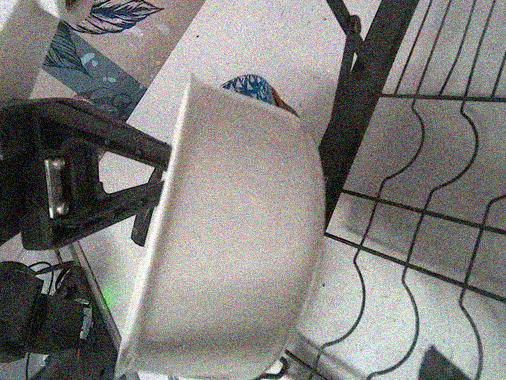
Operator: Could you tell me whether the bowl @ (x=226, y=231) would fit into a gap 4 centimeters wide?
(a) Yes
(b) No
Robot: (b)
